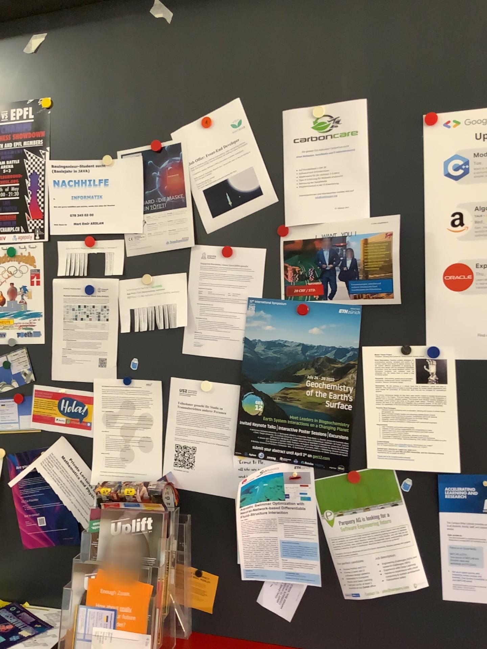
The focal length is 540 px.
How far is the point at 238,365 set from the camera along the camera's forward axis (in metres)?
1.42

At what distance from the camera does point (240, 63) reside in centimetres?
142

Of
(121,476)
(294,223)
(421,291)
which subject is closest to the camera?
(421,291)

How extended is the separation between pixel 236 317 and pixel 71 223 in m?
0.57

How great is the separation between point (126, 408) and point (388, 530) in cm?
75

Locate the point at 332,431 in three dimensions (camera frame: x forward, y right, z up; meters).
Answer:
(1.35, 0.22, -0.28)

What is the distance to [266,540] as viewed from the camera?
1.38 m

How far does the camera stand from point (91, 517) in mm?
1504

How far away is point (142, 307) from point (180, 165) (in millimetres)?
402

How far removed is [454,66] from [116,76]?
2.94 ft

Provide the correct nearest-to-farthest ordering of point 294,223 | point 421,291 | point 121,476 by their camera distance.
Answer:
point 421,291, point 294,223, point 121,476

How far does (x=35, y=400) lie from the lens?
160cm

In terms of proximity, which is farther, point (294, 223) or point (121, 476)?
point (121, 476)

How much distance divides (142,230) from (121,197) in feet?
0.38

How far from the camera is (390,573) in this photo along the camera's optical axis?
1.29m

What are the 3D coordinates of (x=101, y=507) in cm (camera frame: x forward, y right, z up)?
(145, -38, -51)

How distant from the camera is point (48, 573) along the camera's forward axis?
1.57 metres

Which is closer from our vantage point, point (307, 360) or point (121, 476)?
point (307, 360)

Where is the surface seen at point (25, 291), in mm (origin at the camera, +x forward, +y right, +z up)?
(1616, -649, 77)

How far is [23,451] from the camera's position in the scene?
1.61 meters

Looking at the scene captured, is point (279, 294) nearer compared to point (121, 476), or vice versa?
point (279, 294)

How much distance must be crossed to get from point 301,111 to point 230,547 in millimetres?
1146

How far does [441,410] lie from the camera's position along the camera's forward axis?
127 cm
